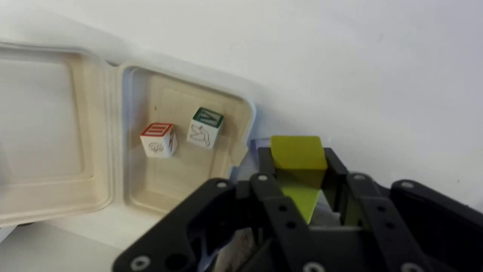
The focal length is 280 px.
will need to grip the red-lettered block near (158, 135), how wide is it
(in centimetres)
4 cm.
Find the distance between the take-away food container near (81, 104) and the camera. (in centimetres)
33 cm.
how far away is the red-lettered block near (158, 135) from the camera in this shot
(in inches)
12 in.
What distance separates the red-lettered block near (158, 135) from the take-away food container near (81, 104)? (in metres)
0.11 m.
